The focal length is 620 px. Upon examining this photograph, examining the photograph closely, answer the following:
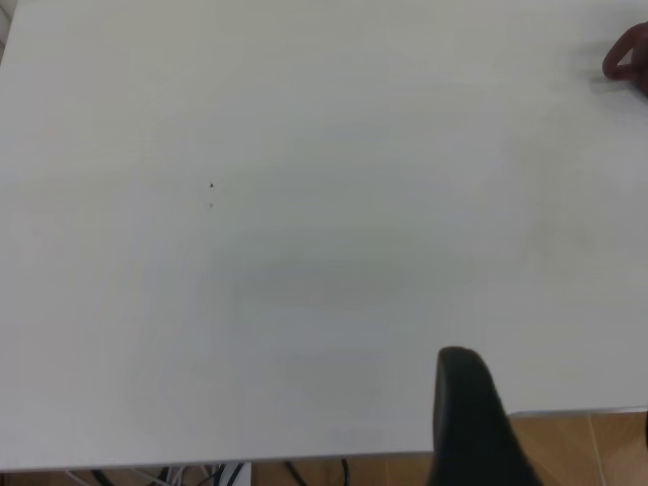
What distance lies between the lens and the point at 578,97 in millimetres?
563

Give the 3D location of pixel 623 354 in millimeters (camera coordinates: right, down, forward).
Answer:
(222, 83, 462)

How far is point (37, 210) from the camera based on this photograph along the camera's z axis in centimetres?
53.0

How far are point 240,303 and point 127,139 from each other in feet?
0.624

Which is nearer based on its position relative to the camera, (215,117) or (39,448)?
(39,448)

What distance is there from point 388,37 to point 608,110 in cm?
21.2

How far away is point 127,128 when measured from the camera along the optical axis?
0.563 m

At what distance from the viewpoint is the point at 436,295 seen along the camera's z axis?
0.486 metres

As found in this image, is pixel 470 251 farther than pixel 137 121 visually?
No

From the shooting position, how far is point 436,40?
0.597 meters

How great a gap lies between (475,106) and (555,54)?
9.8 centimetres

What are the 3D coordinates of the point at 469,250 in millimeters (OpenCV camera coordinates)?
(117, 6, 502)

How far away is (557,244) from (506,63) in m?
0.187

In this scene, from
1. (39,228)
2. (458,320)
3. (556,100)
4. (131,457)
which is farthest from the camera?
(556,100)

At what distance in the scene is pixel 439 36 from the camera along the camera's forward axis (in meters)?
0.598

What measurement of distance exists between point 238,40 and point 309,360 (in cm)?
32.3

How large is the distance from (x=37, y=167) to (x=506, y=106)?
0.417 m

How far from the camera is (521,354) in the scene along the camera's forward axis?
46.4cm

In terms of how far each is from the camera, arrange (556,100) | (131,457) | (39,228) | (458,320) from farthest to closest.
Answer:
1. (556,100)
2. (39,228)
3. (458,320)
4. (131,457)

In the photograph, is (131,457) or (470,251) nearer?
(131,457)

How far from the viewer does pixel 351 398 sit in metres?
0.455

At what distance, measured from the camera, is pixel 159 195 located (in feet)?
1.747

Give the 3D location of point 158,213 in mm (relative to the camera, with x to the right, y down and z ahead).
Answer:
(-139, -25, 525)
